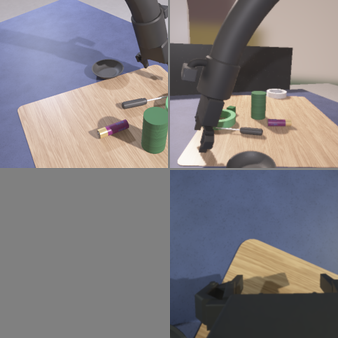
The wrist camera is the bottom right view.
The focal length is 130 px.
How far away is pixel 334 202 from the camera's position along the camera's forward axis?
0.167 metres

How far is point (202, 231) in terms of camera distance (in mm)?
168

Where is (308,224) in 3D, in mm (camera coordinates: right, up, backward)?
(72, 38, -166)

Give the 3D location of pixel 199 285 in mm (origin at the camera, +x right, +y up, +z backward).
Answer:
(-58, -32, -165)

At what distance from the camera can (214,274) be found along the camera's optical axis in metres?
0.166

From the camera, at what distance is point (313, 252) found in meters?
0.164

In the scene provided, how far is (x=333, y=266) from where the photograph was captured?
0.163 metres

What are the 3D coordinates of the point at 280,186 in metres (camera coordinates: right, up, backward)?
(0.036, 0.094, -0.169)

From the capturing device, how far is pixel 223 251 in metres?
0.167

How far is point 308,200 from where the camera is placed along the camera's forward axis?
0.550ft

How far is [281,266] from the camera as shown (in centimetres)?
16.3

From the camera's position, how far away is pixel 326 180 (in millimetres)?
169
